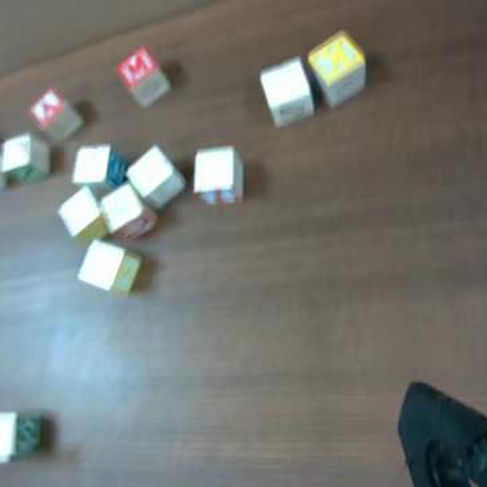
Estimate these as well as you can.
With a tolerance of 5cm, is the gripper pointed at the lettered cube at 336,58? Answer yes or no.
No

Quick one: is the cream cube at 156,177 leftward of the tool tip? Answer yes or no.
Yes

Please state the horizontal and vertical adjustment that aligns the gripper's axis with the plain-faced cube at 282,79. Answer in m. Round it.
0.07m to the right, 0.05m up

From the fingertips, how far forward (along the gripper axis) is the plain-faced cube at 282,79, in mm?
272mm

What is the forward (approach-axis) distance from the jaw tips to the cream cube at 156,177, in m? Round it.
0.26m

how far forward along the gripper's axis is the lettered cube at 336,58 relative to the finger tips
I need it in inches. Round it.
11in

